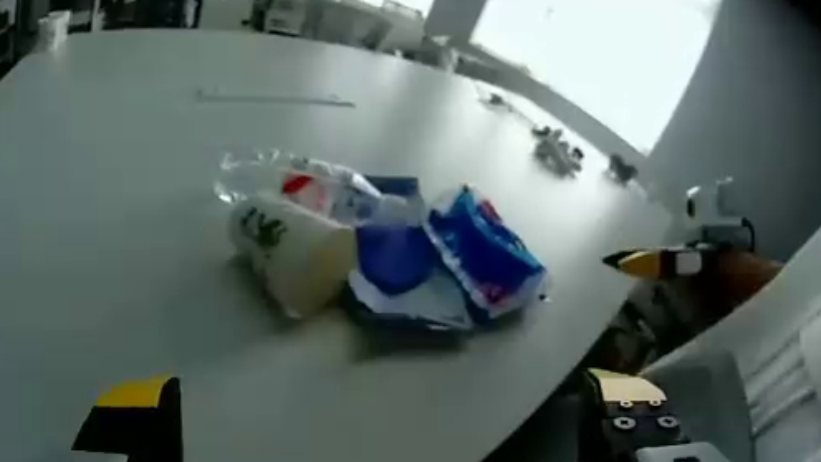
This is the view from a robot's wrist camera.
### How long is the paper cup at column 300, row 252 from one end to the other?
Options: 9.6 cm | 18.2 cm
9.6 cm

